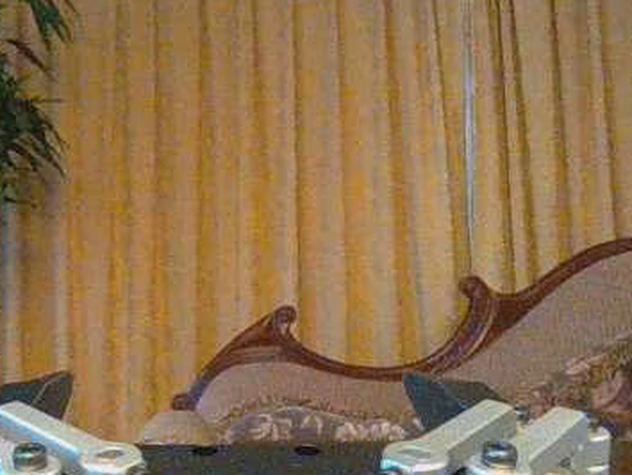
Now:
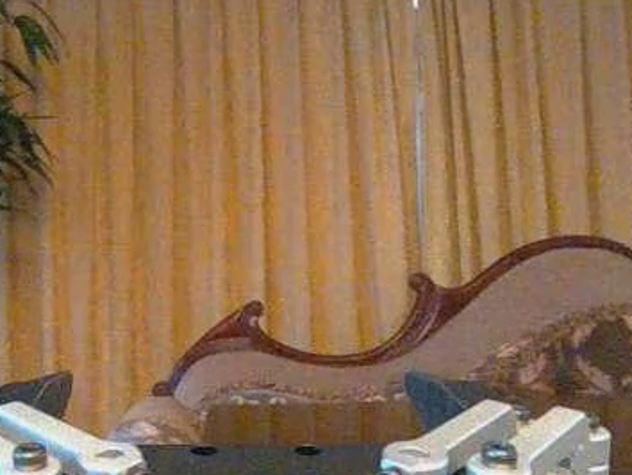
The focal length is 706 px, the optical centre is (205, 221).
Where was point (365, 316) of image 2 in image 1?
[409, 325]
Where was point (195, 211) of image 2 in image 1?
[221, 207]
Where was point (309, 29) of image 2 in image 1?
[348, 8]
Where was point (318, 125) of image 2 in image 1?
[357, 113]
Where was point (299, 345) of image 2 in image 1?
[335, 355]
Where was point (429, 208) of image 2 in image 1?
[479, 204]
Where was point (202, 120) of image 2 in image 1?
[230, 107]
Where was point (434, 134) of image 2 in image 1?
[486, 124]
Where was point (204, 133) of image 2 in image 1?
[232, 121]
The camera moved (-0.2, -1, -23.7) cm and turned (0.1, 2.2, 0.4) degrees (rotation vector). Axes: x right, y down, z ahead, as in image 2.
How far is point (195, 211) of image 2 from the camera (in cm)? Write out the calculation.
Same point in image 1: (221, 207)
Lens distortion: small
Corrected for the turn = (221, 207) rotated by (-0.1, -2.2, -0.4) degrees = (194, 208)
Shift in y = 208 - 211 = -3 px, too small to triangulate
Depth ~ 291.2 cm
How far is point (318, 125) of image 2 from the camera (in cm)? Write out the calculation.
Same point in image 1: (357, 113)
Lens distortion: small
Corrected for the turn = (357, 113) rotated by (-0.1, -2.2, -0.4) degrees = (328, 114)
Shift in y = 114 - 125 = -11 px
Pixels from centre = 114 - 221 = -107 px
Depth = (focal length * move down - pixels from centre * move ahead) / shift = (706 * (-1) - (-107) * (-23.7)) / (-11) = (-706 - 2535.9) / (-11) = -3241.9 / (-11) = 294.7 cm
